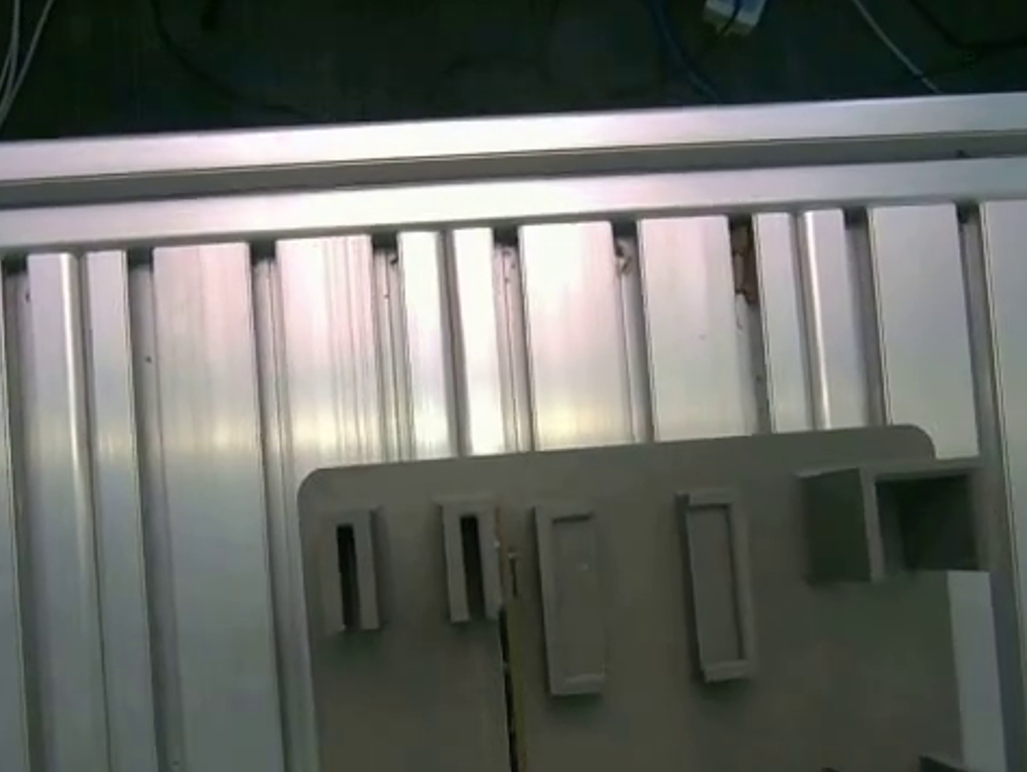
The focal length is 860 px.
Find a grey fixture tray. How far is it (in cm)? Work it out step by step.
Location: (731, 612)
Opposite edges: (322, 744), (955, 696)
Apparent span = √((955 − 322)² + (744 − 696)²) = 635 px
Actual span ≈ 20.3 cm
Depth = focal length × actual span / apparent span = 860 × 20.3 / 635 = 27.5 cm
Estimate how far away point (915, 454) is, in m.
0.277
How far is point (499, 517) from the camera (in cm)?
26.6
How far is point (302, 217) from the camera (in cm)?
28.0
